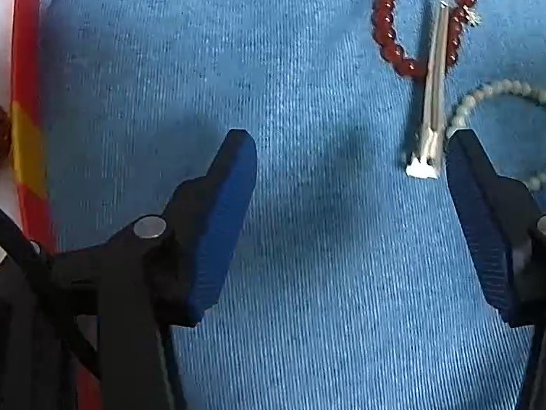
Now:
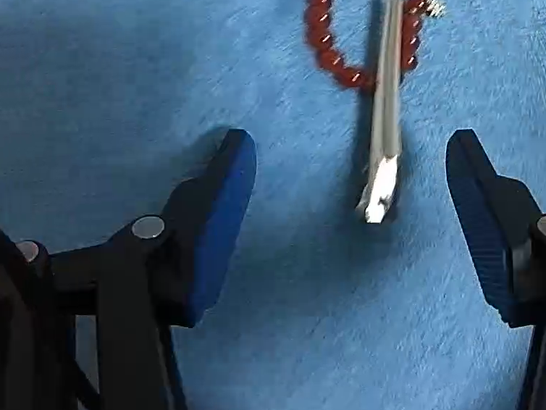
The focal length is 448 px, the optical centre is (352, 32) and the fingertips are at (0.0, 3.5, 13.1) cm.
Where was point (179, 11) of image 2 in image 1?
[273, 7]
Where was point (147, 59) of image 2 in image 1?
[248, 44]
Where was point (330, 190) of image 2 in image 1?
[385, 155]
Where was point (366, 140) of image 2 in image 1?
[417, 117]
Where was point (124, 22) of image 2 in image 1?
[227, 14]
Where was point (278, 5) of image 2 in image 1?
[351, 8]
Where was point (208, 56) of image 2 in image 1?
[298, 42]
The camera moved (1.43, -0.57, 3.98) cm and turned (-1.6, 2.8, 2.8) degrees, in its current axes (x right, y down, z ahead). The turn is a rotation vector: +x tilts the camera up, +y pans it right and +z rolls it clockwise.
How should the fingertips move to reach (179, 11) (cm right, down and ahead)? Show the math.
Same point in image 1: (273, 7)
Lens distortion: too large to triangulate
Depth ≈ 13.8 cm
Right of the camera ≈ -5.6 cm
Down from the camera ≈ -0.7 cm
From the fingertips = (right, down, depth) − fingertips = (-5.6, -0.7, 13.8) − (0.0, 3.5, 13.1) = (-5.6, -4.2, 0.7) cm
If I closed now, would that point be between the fingertips? no
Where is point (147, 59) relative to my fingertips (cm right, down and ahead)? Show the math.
Same point in image 1: (248, 44)
Lens distortion: too large to triangulate
Depth ≈ 12.8 cm
Right of the camera ≈ -6.3 cm
Down from the camera ≈ 0.9 cm
From the fingertips = (right, down, depth) − fingertips = (-6.3, 0.9, 12.8) − (0.0, 3.5, 13.1) = (-6.3, -2.6, -0.3) cm
If I closed now, would that point be between the fingertips? no
